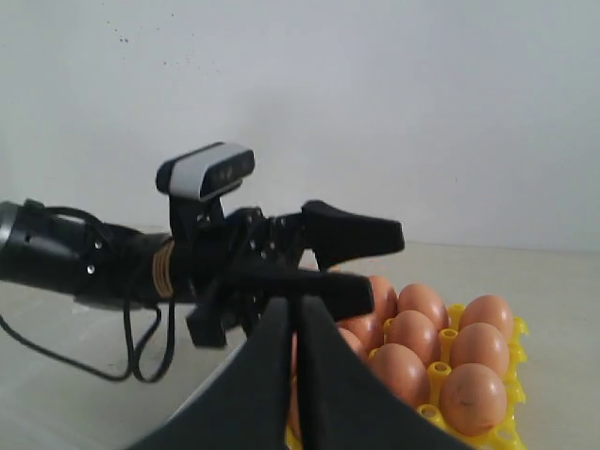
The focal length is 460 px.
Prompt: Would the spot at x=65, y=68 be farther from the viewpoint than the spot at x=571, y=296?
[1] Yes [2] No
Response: [1] Yes

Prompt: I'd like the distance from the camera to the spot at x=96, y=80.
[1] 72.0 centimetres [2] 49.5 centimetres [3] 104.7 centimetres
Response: [1] 72.0 centimetres

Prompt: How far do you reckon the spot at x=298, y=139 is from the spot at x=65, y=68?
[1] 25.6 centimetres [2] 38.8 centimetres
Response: [2] 38.8 centimetres

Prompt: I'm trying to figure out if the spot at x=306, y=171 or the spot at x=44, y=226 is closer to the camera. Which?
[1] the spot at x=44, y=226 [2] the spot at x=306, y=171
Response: [1] the spot at x=44, y=226

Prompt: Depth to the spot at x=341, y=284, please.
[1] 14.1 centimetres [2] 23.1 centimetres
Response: [2] 23.1 centimetres

